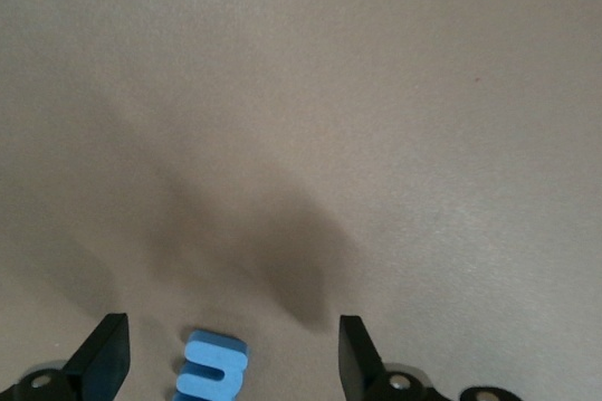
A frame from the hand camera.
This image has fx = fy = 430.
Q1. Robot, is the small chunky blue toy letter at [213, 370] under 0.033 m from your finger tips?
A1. yes

